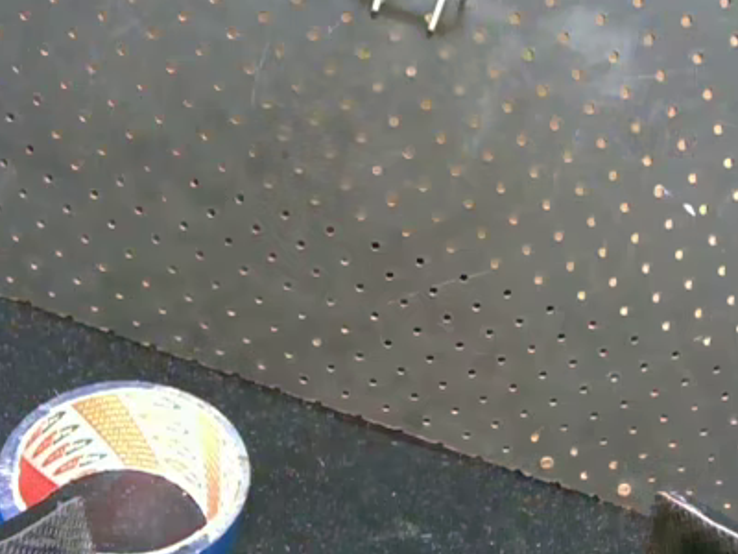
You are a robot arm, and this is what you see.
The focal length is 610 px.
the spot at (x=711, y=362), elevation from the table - 0.108 m.
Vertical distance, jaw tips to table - 0.155 m.
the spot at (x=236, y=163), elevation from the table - 0.118 m.
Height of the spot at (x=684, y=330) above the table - 0.119 m.
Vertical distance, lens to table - 0.228 m.
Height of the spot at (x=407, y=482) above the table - 0.000 m.
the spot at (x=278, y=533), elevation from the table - 0.000 m.
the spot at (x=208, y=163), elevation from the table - 0.113 m.
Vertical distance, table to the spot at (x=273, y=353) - 0.021 m.
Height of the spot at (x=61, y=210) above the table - 0.060 m.
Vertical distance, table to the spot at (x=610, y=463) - 0.028 m.
